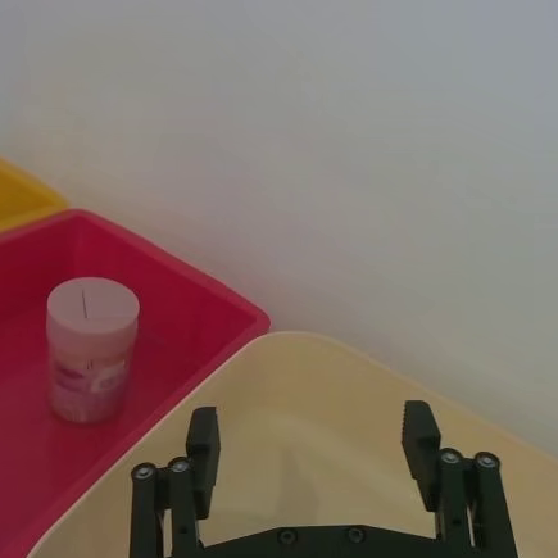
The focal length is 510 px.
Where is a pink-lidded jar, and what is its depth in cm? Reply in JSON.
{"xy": [91, 311], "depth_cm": 27.1}
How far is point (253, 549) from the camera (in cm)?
10.8
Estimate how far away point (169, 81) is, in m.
0.353
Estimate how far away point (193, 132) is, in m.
0.363
